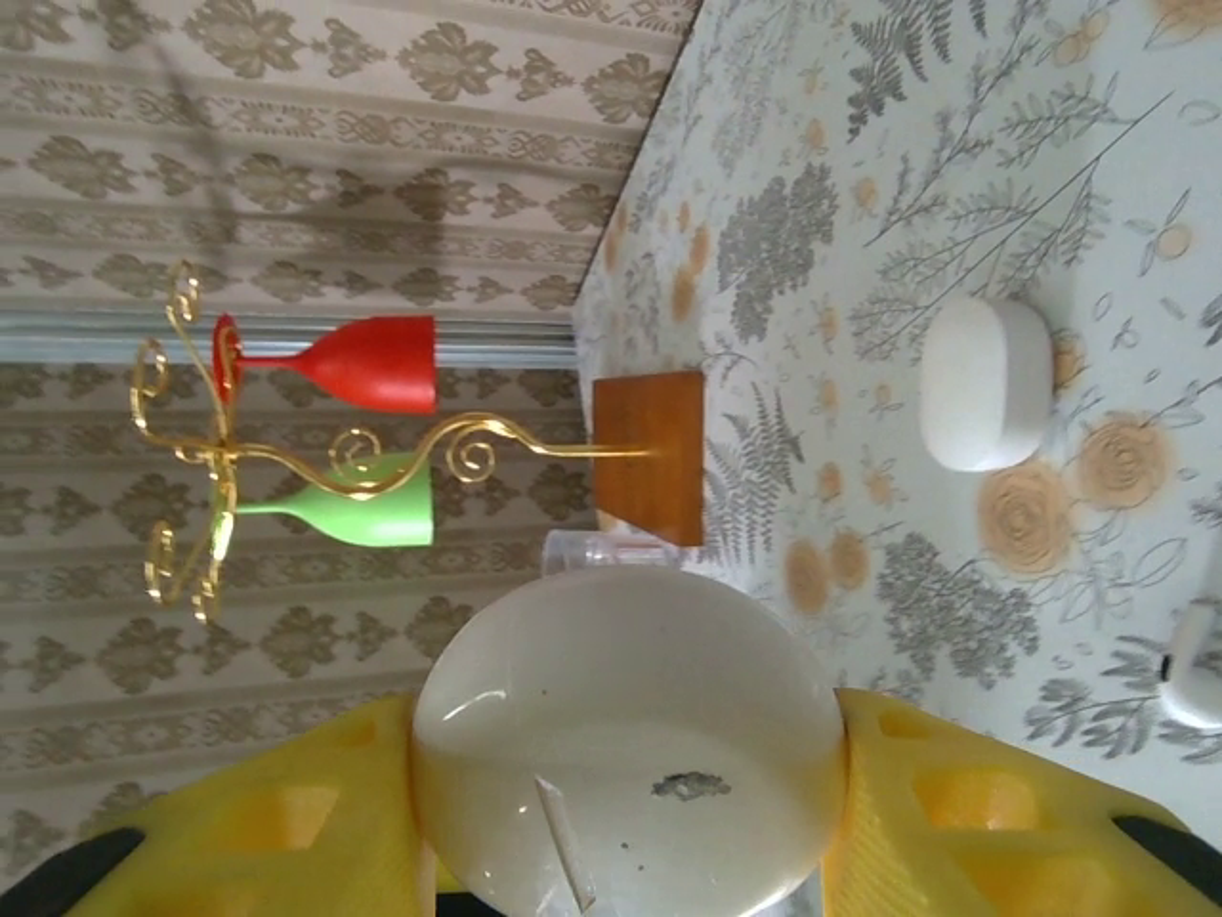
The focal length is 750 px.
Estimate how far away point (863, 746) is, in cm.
8.0
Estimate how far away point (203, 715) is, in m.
0.67
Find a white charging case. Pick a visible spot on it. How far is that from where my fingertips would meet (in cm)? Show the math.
Where the fingertips would meet: at (626, 742), depth: about 9.3 cm
White charging case: at (986, 362), depth: about 24.2 cm
Forward = object depth - fingertip depth = 24.2 - 9.3 = 14.9 cm
Right of the fingertips: about 12.0 cm
Down from the fingertips: about -6.7 cm
Total distance = sqrt(forward^2 + right^2 + down^2) = sqrt(14.9^2 + 12.0^2 + (-6.7)^2) = 20.3 cm
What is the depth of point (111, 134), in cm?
55.3
